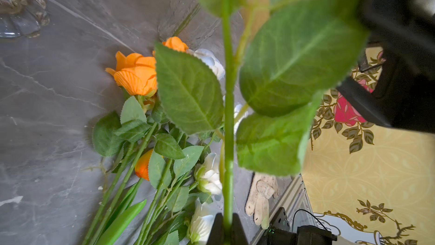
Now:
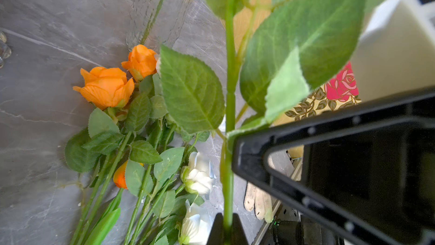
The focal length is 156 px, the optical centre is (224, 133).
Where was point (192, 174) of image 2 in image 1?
[208, 174]
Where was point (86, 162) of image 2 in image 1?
[110, 146]
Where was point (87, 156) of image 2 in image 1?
[111, 140]
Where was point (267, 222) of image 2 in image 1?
[263, 228]
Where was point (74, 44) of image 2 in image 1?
[109, 22]
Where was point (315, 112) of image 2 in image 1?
[320, 130]
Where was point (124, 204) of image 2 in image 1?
[140, 193]
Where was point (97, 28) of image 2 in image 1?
[132, 10]
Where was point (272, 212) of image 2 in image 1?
[268, 219]
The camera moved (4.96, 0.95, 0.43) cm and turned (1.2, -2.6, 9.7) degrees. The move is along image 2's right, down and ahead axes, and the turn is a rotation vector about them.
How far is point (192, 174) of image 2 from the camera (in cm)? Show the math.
In image 1: (208, 174)
Lens distortion: small
Without the rotation = (208, 174) rotated by (-1.2, 2.6, -9.7) degrees = (222, 179)
Parallax in x = 222 - 192 = 30 px
Pixels from centre = 222 - 224 = -2 px
Depth = (focal length * move right - pixels from centre * move ahead) / parallax = (156 * 4.96 - (-2) * 0.43) / 30 = (773.76 - (-0.86)) / 30 = 774.62 / 30 = 25.8 cm
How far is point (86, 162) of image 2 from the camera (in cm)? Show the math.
In image 1: (110, 146)
Lens distortion: small
Without the rotation = (110, 146) rotated by (-1.2, 2.6, -9.7) degrees = (124, 167)
Parallax in x = 124 - 86 = 38 px
Pixels from centre = 124 - 224 = -100 px
Depth = (focal length * move right - pixels from centre * move ahead) / parallax = (156 * 4.96 - (-100) * 0.43) / 38 = (773.76 - (-43)) / 38 = 816.76 / 38 = 21.5 cm
